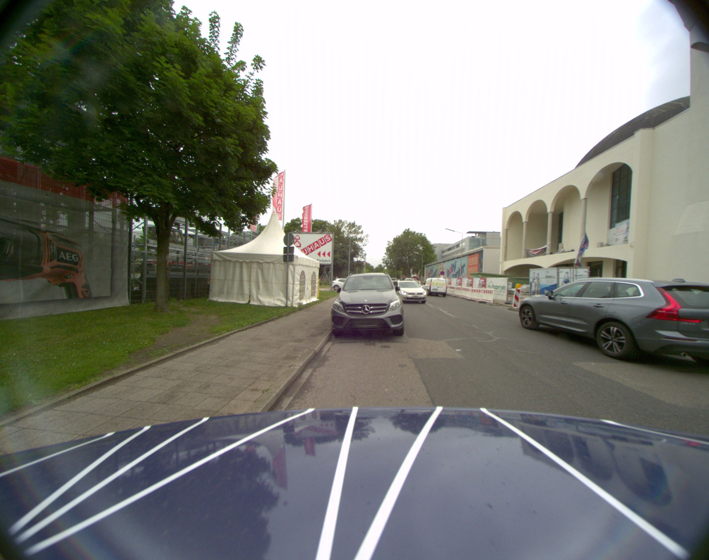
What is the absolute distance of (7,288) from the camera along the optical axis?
231 inches

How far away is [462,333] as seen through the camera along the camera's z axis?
24.5 ft

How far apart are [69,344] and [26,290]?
3177 mm

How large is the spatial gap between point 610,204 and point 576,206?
331cm

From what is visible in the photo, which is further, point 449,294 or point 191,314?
point 449,294

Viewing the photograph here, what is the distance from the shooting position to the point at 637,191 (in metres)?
16.2

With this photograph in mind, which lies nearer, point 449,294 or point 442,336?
point 442,336

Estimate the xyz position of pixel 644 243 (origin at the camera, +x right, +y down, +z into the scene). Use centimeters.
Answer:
(1885, -258, 1623)

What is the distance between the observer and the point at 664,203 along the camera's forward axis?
50.3 feet

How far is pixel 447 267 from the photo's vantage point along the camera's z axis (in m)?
61.4

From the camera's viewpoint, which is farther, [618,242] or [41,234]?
[618,242]

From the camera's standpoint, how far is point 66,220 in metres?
6.91

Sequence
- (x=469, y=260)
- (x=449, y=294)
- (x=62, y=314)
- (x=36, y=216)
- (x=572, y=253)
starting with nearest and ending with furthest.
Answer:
(x=36, y=216) → (x=62, y=314) → (x=572, y=253) → (x=449, y=294) → (x=469, y=260)

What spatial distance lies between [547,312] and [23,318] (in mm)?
13486

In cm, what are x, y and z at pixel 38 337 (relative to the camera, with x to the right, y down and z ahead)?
(-643, 111, 504)

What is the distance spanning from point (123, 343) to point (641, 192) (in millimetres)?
26759

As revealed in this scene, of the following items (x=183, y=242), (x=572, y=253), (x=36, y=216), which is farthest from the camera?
(x=572, y=253)

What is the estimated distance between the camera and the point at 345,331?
19.8 ft

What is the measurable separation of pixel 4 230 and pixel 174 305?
5.10 m

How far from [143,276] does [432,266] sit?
75.3 meters

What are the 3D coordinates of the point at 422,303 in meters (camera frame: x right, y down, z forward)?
(4.36, 1.36, 16.22)

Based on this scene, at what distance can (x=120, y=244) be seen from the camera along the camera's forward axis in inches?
331

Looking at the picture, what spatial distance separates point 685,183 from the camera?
1429 centimetres
